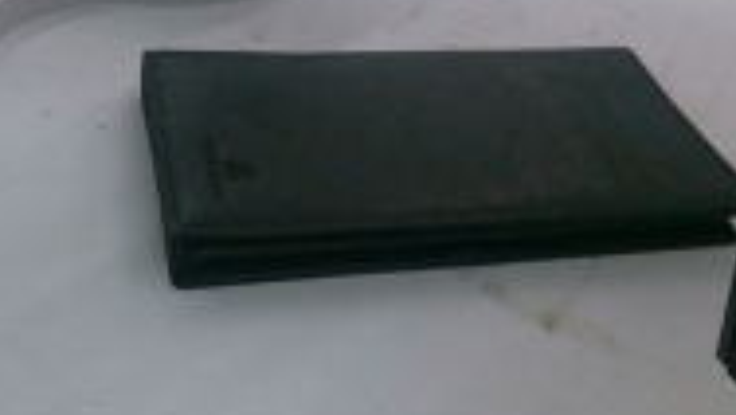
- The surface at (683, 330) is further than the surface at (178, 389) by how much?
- approximately 5.2cm
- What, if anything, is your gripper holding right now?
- Nothing
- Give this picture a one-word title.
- Wallet
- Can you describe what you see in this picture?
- A dark, closed leather wallet with a small embossed mark lies on a whitish surface with a few faint stains, and part of a dark object shows at the right edge.
